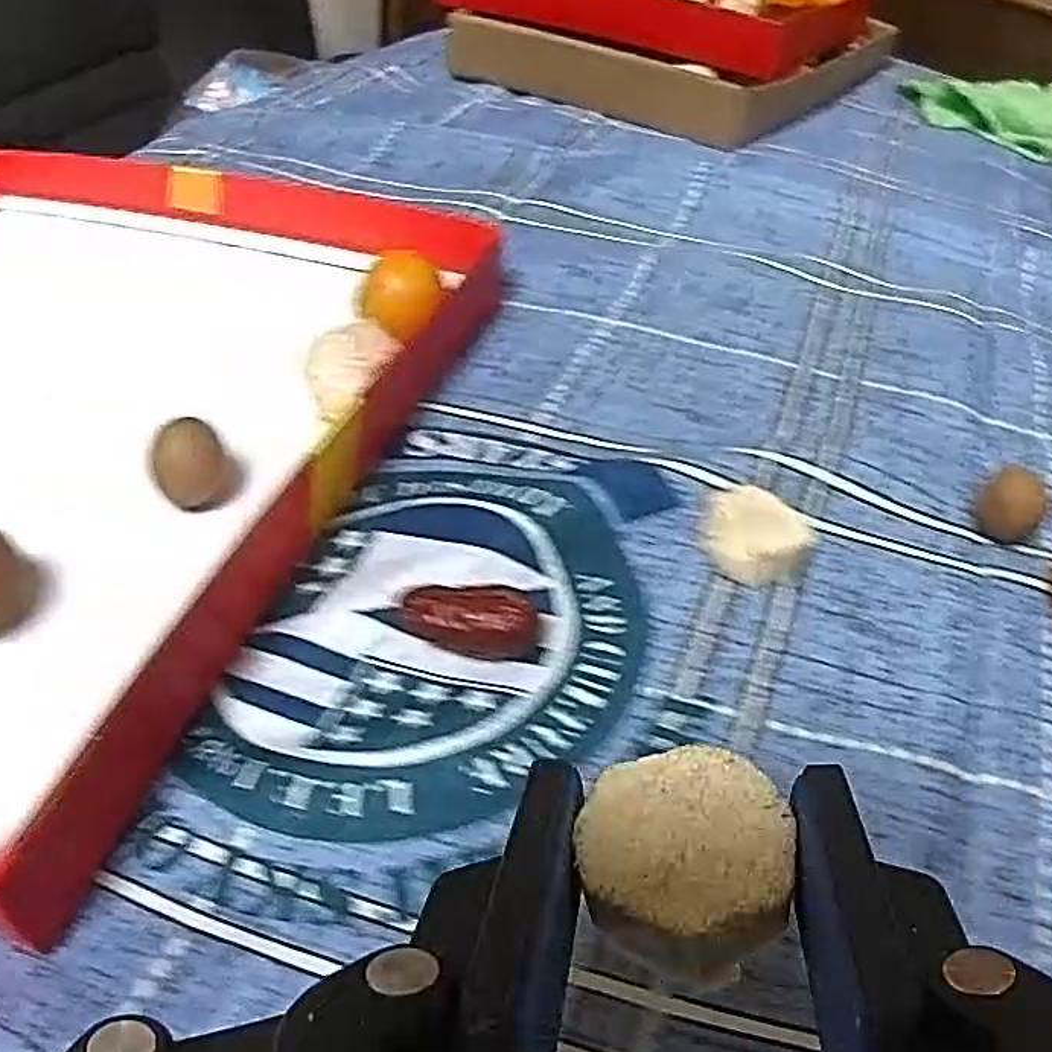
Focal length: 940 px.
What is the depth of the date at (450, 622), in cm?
20.8
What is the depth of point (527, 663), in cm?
20.6
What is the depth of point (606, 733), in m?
0.196
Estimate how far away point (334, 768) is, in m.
0.178
